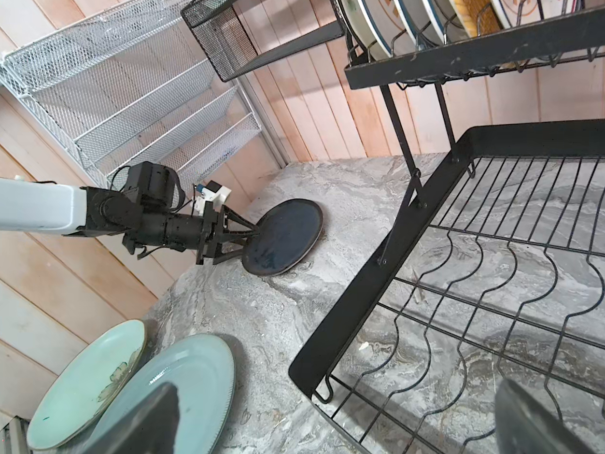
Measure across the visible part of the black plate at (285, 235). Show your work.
Physical size ≈ 17.2 cm
Edges: (251, 273), (314, 202)
Apparent size = √((314 − 251)² + (273 − 202)²) = 95 px
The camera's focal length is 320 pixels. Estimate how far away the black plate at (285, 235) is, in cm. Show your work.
Depth = focal length × physical size / apparent size = 320 × 17.2 / 95 = 57.9 cm
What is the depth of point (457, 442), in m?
0.268
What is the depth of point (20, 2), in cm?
54.1
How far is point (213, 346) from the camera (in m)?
0.454
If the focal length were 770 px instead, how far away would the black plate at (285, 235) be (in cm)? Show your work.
Depth = focal length × physical size / apparent size = 770 × 17.2 / 95 = 139.4 cm
